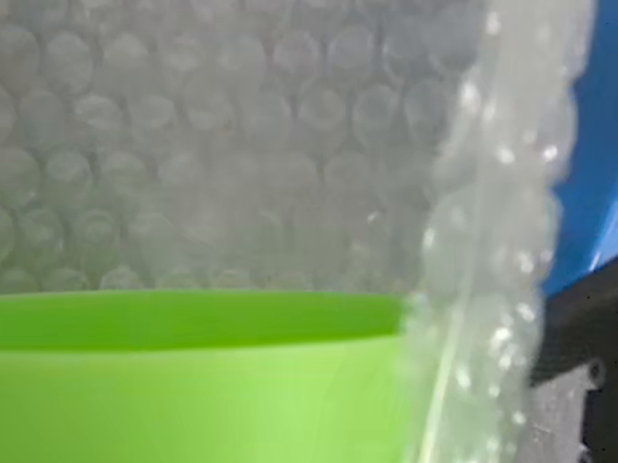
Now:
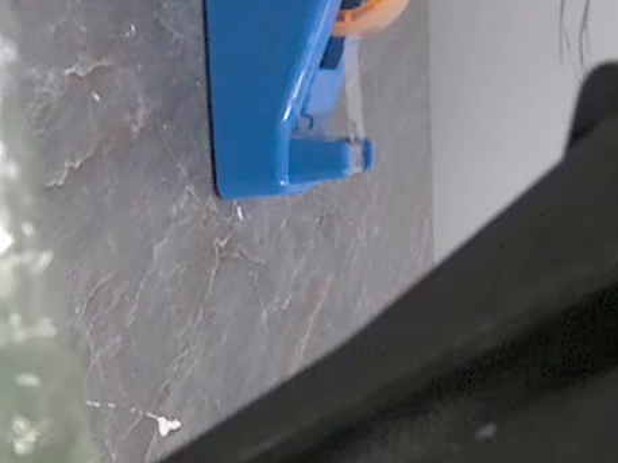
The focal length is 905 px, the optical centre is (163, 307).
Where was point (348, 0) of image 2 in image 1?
out of view
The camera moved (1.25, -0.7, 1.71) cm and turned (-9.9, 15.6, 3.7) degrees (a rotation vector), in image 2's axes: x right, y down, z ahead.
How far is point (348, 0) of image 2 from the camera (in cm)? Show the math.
Same point in image 1: out of view, so can't triangulate
Depth by eye ≈ 30.3 cm
